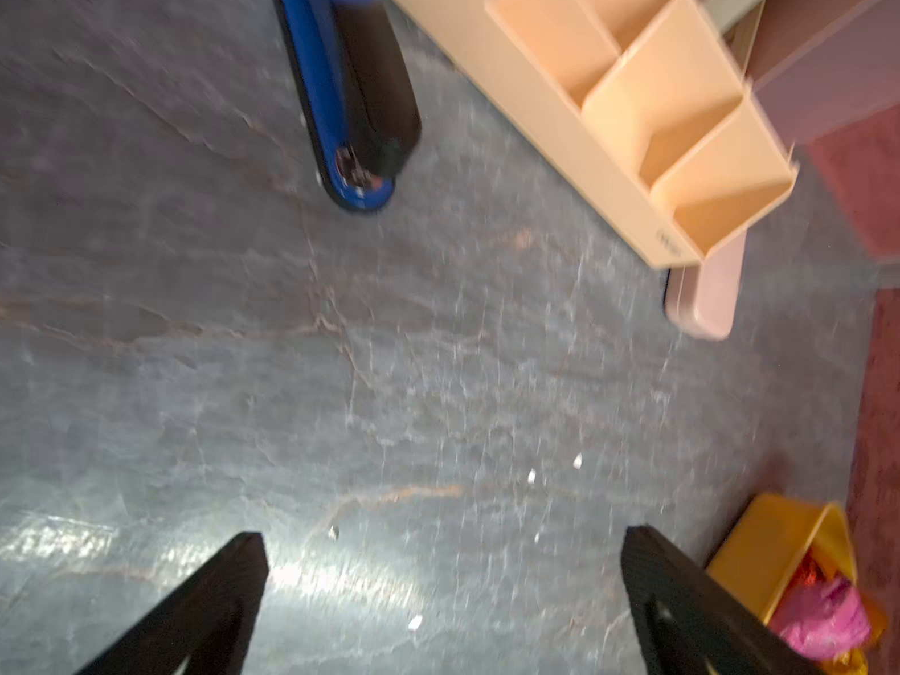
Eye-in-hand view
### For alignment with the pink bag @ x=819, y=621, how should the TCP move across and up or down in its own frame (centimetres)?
Right 31.3 cm, down 25.8 cm

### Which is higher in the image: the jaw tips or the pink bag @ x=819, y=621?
The jaw tips

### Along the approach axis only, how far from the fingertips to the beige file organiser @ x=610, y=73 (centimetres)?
Around 20.7 cm

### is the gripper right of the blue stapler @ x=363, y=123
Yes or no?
Yes

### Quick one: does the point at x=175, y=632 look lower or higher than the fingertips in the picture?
Lower

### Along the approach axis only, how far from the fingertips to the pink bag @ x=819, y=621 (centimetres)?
Around 11.9 cm

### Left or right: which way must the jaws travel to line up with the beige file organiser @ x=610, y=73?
Right

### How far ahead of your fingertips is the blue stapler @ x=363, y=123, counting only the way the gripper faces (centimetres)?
Around 12.2 cm

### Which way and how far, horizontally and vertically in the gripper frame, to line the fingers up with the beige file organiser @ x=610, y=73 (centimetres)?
Right 9.9 cm, up 11.3 cm

